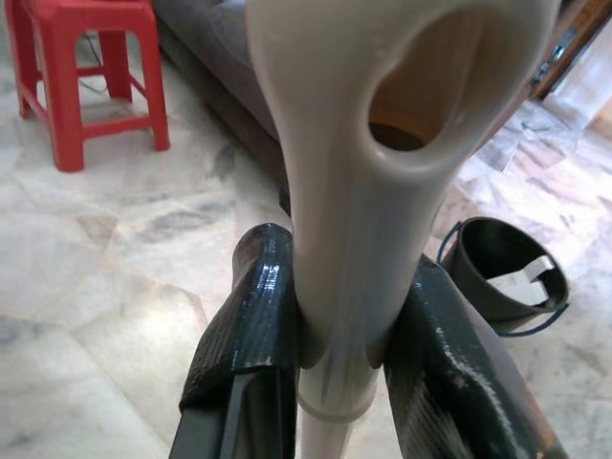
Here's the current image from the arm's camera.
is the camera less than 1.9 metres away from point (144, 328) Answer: yes
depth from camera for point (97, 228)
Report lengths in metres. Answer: Roughly 0.918 metres.
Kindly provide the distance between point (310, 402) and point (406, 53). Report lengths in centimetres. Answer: Roughly 8.1 centimetres.
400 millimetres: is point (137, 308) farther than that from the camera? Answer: yes
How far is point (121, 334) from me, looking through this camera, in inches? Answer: It's roughly 31.0 inches from the lens.
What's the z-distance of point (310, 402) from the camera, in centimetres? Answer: That's 9.6 centimetres.
